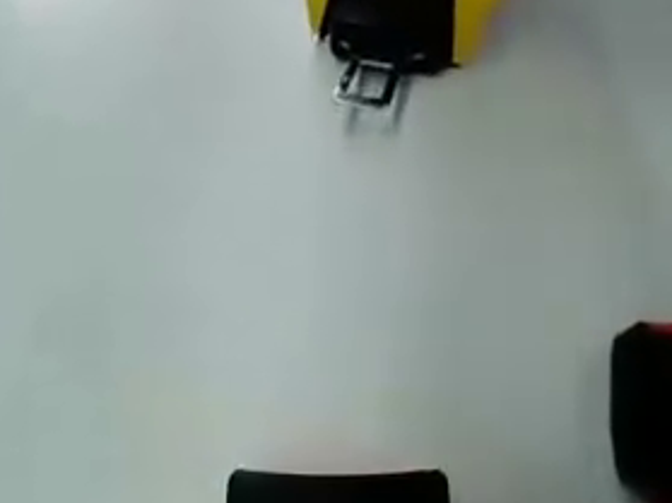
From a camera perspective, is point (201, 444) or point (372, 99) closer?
point (201, 444)

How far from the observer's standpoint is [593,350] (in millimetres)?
146

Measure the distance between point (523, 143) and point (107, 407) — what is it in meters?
0.18

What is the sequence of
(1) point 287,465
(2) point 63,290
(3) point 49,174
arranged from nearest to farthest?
(1) point 287,465
(2) point 63,290
(3) point 49,174

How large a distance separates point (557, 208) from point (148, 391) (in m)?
0.15

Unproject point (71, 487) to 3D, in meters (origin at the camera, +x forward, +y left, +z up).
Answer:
(0.127, 0.081, -0.068)

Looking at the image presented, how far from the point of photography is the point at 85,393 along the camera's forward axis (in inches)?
5.63

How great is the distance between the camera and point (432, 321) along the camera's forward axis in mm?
153

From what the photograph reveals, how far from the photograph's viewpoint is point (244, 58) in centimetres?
22.5

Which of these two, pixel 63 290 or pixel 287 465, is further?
pixel 63 290

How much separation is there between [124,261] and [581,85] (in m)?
0.21

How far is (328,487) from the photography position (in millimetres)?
95

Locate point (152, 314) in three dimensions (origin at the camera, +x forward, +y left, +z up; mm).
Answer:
(157, 59, -19)

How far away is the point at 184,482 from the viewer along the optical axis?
12.8 centimetres

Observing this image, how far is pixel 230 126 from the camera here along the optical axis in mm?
200

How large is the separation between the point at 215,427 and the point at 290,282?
0.167 ft

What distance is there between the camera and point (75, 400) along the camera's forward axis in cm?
14.2

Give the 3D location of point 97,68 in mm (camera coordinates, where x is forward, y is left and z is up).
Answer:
(232, 121, 99)

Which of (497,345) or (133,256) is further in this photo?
(133,256)

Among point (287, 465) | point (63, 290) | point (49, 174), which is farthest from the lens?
point (49, 174)

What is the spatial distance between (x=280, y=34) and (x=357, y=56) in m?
0.05

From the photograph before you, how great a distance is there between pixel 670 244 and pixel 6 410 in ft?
0.81

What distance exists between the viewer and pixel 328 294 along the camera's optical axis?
0.16m
